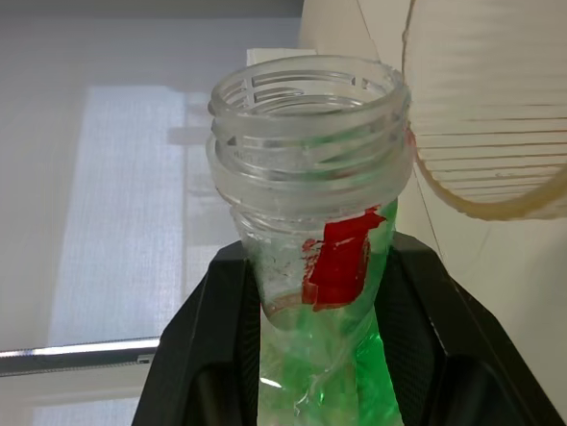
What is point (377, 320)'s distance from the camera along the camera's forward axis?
85 millimetres

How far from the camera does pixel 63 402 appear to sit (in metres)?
0.692

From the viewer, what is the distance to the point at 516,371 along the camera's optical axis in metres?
0.059

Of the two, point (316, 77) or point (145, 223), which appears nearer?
point (316, 77)

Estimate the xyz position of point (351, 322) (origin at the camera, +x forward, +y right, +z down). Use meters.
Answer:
(0.078, 0.014, 0.022)

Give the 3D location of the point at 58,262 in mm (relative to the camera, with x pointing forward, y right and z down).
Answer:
(762, -459, 100)

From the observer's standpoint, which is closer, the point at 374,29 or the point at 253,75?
the point at 253,75

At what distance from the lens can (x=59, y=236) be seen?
784mm

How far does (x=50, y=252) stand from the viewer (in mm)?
769

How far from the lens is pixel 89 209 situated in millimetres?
810

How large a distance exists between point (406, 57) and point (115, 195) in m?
0.826

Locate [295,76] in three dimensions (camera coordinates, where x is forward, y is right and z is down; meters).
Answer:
(0.076, 0.002, -0.028)

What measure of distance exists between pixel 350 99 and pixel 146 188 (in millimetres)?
827

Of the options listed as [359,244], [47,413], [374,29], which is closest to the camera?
[359,244]

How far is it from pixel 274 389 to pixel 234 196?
0.198 ft

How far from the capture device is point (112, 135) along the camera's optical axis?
0.888 metres

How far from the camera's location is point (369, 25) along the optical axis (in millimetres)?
394

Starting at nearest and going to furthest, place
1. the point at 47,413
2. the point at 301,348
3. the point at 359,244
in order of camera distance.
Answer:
the point at 359,244 → the point at 301,348 → the point at 47,413

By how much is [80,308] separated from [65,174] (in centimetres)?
30.6

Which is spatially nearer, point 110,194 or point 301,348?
point 301,348

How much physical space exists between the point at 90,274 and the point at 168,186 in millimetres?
245

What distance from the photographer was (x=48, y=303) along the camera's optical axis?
73.0cm
